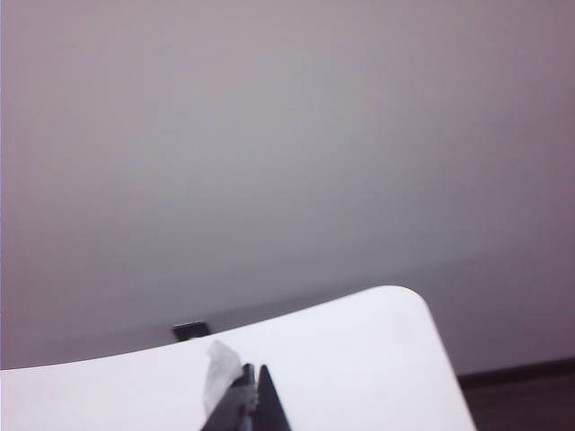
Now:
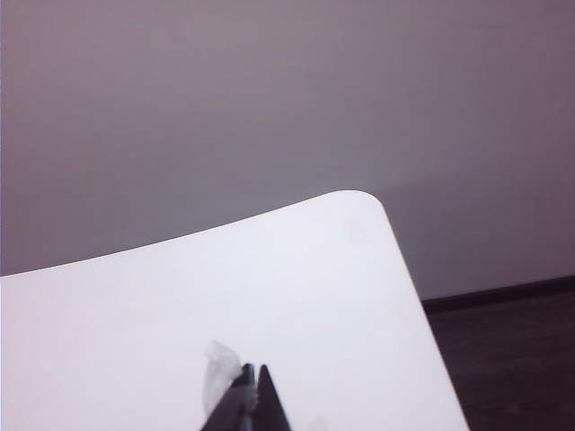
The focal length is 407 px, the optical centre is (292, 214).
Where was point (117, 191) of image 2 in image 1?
[176, 270]
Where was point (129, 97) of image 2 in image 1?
[194, 191]
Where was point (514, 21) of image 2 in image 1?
[539, 122]
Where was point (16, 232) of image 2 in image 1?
[83, 305]
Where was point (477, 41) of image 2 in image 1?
[505, 139]
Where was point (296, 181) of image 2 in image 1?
[338, 261]
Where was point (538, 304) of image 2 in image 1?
out of view
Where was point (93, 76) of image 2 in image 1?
[165, 175]
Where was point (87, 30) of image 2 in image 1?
[163, 140]
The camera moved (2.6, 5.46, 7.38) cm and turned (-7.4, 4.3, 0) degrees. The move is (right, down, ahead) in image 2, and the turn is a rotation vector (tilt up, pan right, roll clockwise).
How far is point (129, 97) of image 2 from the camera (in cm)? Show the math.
Same point in image 1: (194, 191)
Lens distortion: small
With the camera's turn undone = (194, 191) rotated by (7.4, -4.3, 0) degrees = (159, 136)
Parallax in y = 136 - 97 = 39 px
Pixels from centre = 136 - 214 = -78 px
Depth = (focal length * move down - pixels from centre * move ahead) / parallax = (407 * 5.46 - (-78) * 7.38) / 39 = (2222.22 - (-575.64)) / 39 = 2797.86 / 39 = 71.7 cm
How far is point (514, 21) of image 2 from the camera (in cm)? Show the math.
Same point in image 1: (539, 122)
Lens distortion: small
With the camera's turn undone = (539, 122) rotated by (7.4, -4.3, 0) degrees = (507, 70)
Parallax in y = 70 - 21 = 49 px
Pixels from centre = 70 - 214 = -144 px
Depth = (focal length * move down - pixels from centre * move ahead) / parallax = (407 * 5.46 - (-144) * 7.38) / 49 = (2222.22 - (-1062.72)) / 49 = 3284.94 / 49 = 67.0 cm
